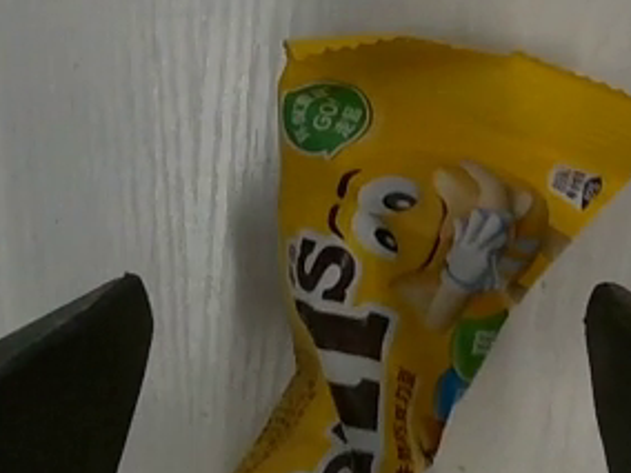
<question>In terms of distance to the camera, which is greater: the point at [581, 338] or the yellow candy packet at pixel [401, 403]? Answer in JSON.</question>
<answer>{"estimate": "point at [581, 338]"}</answer>
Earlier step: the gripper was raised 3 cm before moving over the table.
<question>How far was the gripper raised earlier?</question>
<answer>3 cm</answer>
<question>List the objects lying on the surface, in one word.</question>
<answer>Packet</answer>
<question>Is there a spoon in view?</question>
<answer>No, there is no spoon in view.</answer>
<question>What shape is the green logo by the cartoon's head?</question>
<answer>It is a rounded speech-bubble shape.</answer>
